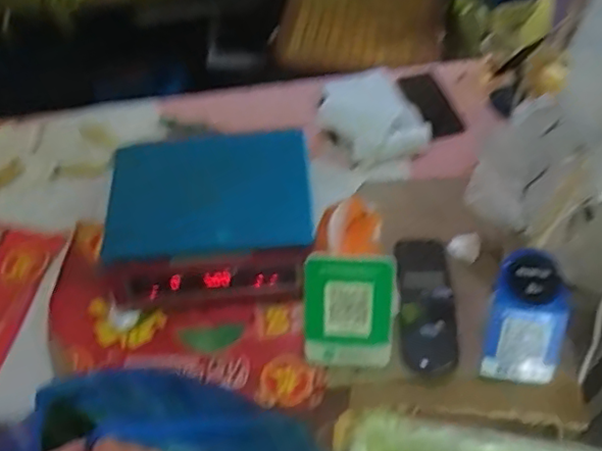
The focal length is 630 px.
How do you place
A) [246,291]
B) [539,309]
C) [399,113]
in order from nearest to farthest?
[539,309]
[246,291]
[399,113]

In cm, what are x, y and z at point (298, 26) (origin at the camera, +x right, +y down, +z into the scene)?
(-0.7, -54.0, 169.2)

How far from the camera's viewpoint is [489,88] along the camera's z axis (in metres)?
1.15

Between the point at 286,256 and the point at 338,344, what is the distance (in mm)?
140

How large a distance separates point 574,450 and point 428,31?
3.629 feet

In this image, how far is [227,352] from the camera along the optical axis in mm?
868

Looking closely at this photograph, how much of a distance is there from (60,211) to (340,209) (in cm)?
49.8

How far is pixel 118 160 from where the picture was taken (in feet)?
3.28

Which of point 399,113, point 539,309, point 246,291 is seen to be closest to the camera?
point 539,309

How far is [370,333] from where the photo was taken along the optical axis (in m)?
0.82

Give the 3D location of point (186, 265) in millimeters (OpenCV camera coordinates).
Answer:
(-159, 56, 866)

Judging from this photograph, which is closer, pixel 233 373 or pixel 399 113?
pixel 233 373

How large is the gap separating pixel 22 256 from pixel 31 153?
0.23 metres

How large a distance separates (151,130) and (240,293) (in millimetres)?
409

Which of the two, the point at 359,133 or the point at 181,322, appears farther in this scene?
the point at 359,133

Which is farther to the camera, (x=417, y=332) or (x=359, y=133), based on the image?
(x=359, y=133)

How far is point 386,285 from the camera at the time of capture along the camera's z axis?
0.80 metres

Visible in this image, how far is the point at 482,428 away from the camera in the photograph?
2.635 feet

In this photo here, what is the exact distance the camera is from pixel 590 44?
20.94 inches

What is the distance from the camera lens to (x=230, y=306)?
2.977ft

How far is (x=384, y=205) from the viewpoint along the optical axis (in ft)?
3.20

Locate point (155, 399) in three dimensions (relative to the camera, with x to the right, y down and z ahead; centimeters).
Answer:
(-17.1, 20.4, 73.4)

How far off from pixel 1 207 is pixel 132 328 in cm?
35.2
